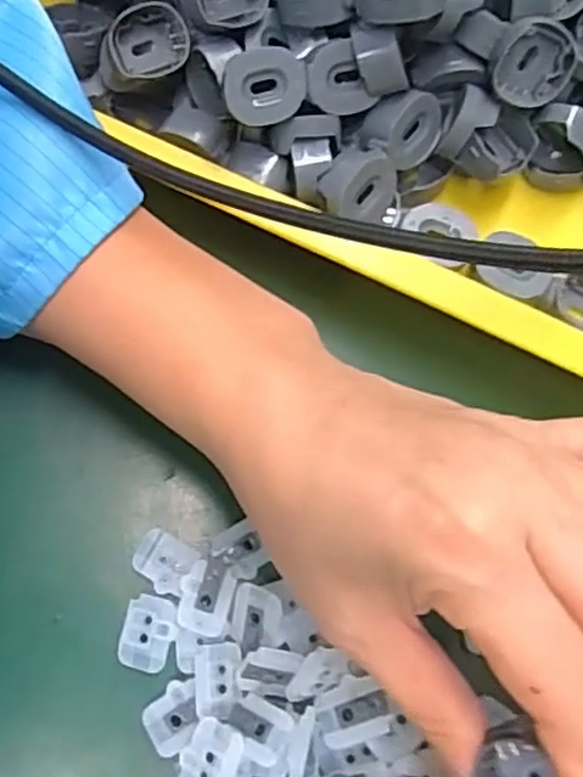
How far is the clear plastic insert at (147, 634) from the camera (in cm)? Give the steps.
Opposite edges: (158, 596), (138, 671)
True size: about 2.4 cm
Size in the image = sqrt((158 - 138)^2 + (671 - 596)^2) = 78 px
Focal length: about 720 px
Depth = focal length * true size / size in the image = 720 * 2.4 / 78 = 22.2 cm
